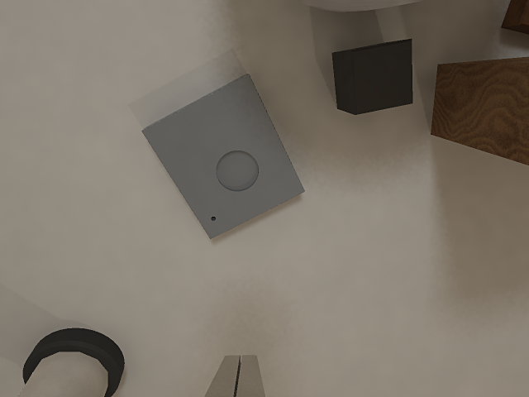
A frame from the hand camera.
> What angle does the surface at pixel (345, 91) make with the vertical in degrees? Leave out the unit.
0
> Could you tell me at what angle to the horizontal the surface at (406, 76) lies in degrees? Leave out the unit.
0
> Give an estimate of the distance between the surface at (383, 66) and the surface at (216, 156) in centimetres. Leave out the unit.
14.1
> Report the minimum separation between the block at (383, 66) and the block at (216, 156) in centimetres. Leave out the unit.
5.6
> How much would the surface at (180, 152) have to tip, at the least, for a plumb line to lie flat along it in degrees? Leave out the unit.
90
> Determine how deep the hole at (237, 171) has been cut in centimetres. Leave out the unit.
0.4
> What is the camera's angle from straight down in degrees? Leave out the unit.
22
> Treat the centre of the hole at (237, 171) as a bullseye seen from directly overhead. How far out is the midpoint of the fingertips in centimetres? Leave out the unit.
0.9
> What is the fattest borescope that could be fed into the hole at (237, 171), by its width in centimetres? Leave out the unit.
3.5
